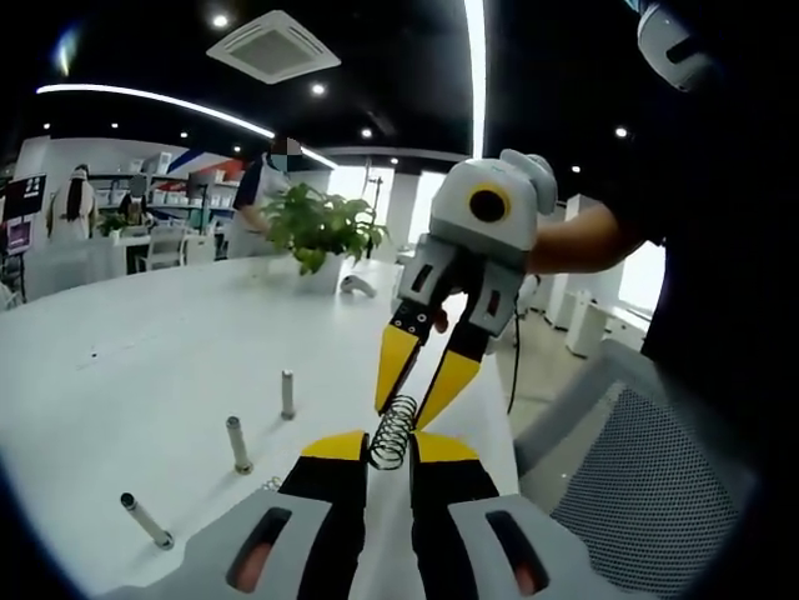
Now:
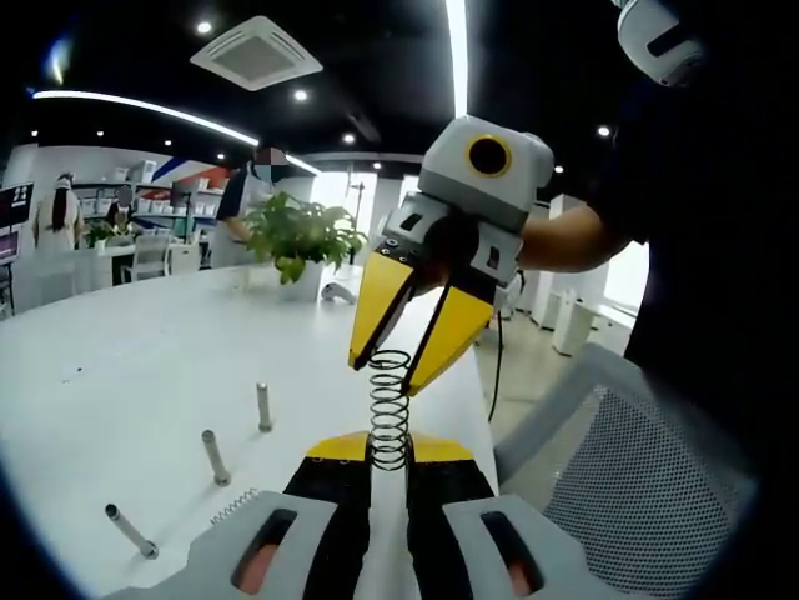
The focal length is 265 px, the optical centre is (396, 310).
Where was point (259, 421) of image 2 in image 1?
[282, 409]
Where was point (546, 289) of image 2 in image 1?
[561, 289]
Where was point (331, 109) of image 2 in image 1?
[348, 104]
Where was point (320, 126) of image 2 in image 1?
[337, 121]
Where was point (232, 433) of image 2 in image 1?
[256, 420]
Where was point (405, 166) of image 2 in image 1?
[422, 162]
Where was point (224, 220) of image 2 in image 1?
[239, 210]
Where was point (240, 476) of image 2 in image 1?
[262, 465]
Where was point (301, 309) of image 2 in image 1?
[321, 300]
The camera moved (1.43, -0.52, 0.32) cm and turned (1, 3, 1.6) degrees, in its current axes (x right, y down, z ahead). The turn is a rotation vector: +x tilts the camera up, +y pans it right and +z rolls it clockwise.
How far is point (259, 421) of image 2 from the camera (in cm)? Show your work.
Match in image 1: (282, 409)
Lens distortion: too large to triangulate
Estimated depth ~ 24.8 cm
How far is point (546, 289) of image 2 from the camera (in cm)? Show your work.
Match in image 1: (561, 289)
Lens distortion: too large to triangulate
Estimated depth ~ 450.5 cm
